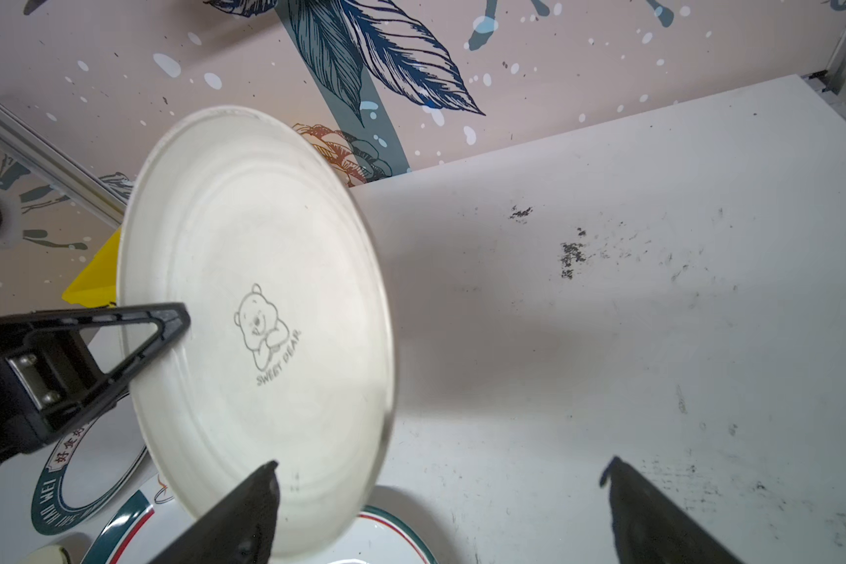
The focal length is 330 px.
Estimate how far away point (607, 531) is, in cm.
22.9
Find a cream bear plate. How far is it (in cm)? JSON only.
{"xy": [247, 240], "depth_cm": 17.1}
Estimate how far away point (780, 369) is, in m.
0.247
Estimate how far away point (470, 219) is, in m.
0.445
